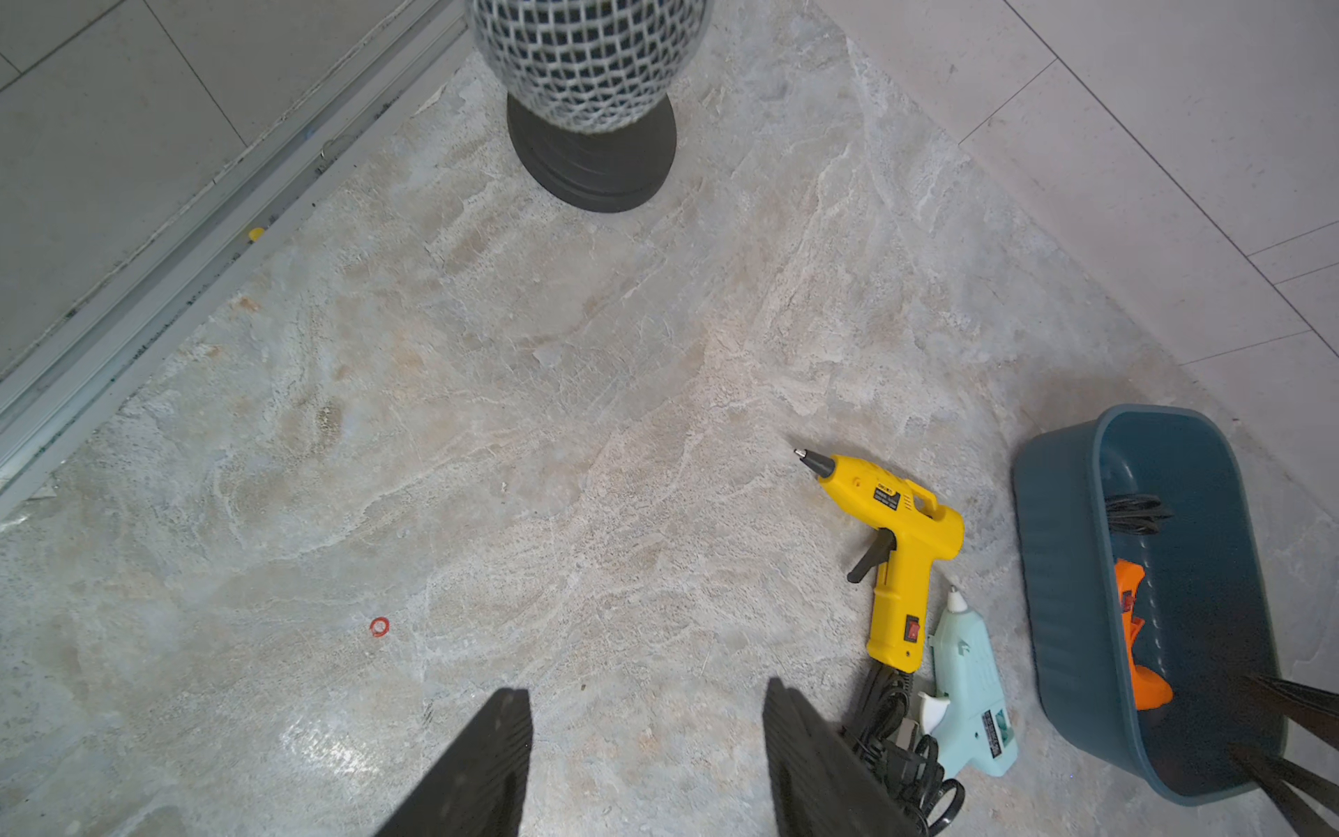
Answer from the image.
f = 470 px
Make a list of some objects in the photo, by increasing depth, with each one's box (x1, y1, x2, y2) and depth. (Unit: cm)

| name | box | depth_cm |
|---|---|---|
| light blue glue gun | [920, 587, 1018, 778] | 30.5 |
| yellow glue gun | [795, 449, 964, 672] | 31.3 |
| blue plastic bin | [1013, 405, 1285, 806] | 37.6 |

